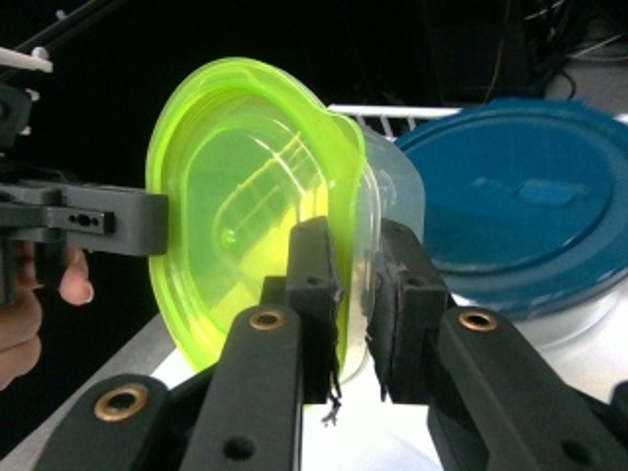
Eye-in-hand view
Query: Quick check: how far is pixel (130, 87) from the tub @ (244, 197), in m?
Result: Measured point to point, pixel (130, 87) and the tub @ (244, 197) are 1.078 m apart.
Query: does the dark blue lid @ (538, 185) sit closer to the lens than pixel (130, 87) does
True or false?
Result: true
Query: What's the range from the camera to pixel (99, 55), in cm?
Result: The depth of pixel (99, 55) is 98.5 cm.
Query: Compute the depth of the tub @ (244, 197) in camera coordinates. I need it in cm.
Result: The tub @ (244, 197) is at a depth of 13.3 cm.
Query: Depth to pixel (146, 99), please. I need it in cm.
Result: Pixel (146, 99) has a depth from the camera of 108.5 cm.
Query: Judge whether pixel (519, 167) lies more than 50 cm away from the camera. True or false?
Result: false
